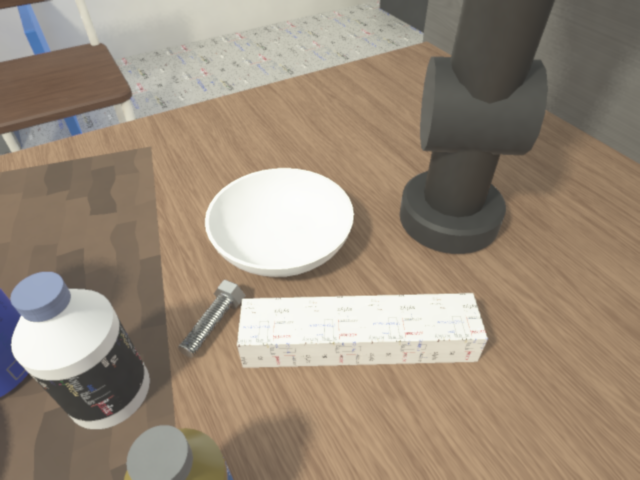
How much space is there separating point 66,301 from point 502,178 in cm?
48.9

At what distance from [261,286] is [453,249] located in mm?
198

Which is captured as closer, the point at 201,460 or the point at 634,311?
the point at 201,460

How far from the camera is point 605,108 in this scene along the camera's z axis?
0.603 metres

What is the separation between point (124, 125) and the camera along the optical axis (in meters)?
0.666

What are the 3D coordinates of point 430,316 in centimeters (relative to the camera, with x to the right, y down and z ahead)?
(9.2, 6.4, 38.7)

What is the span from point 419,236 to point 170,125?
398 millimetres

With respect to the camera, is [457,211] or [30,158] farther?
[30,158]

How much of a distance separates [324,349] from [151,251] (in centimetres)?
22.8

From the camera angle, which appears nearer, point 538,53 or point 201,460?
point 201,460

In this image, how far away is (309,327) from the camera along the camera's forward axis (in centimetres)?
38.1

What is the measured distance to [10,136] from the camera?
5.323 ft

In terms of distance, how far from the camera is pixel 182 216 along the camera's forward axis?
531 millimetres

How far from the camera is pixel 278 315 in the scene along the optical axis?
1.278 ft

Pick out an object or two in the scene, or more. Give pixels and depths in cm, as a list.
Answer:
- box (360, 330): 37.8 cm
- bolt (212, 317): 41.2 cm

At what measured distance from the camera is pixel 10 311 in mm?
369

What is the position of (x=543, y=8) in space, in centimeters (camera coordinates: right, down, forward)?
(15.6, -16.2, 32.5)

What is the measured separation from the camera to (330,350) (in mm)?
380
